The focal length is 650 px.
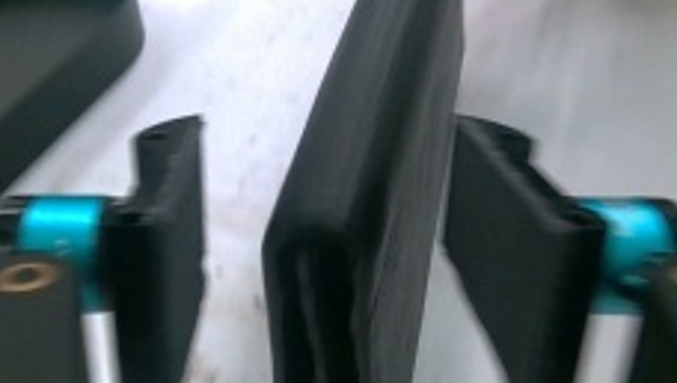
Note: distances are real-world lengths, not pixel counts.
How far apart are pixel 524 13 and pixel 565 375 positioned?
0.278 meters

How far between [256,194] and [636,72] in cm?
17.6

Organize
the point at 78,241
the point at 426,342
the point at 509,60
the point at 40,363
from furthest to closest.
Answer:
the point at 509,60, the point at 426,342, the point at 78,241, the point at 40,363

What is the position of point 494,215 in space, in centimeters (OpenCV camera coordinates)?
(2.2, 0.3, 9.5)

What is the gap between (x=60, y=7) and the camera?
0.353m

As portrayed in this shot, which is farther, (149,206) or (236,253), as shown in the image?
(236,253)

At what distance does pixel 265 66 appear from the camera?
30.1cm

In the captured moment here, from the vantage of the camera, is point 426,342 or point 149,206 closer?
point 149,206

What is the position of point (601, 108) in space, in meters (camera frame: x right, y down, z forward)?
(0.106, -0.034, 0.272)

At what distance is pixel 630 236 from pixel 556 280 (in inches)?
0.45

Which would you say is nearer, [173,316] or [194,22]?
[173,316]

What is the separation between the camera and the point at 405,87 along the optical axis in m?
0.119

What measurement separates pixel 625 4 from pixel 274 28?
17.8 centimetres

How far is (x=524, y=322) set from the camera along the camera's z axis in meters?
0.090

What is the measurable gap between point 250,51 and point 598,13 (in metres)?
0.174

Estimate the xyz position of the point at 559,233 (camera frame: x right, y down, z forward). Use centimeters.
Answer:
(2.6, 0.5, 8.0)

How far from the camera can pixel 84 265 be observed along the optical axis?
8.1 centimetres

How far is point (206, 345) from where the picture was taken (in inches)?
7.40

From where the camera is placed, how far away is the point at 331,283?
0.088m

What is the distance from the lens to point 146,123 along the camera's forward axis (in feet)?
0.884

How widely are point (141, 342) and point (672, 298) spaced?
0.209ft

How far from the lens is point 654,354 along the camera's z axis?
0.072 metres

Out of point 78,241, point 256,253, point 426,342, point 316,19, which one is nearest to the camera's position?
point 78,241
